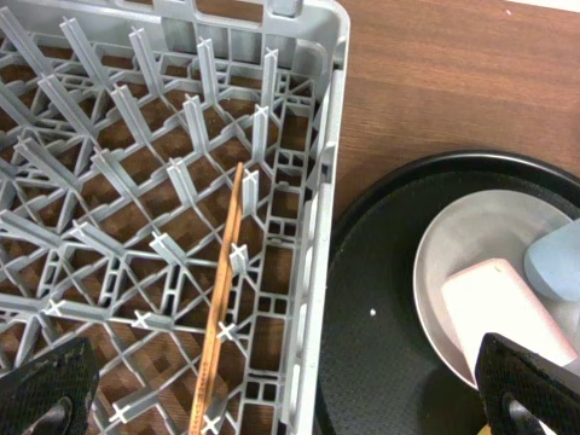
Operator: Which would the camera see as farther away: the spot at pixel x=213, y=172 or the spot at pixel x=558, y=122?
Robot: spot at pixel x=558, y=122
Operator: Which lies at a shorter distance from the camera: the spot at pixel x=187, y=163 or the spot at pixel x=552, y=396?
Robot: spot at pixel x=552, y=396
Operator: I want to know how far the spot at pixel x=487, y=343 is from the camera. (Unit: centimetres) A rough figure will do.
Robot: 9
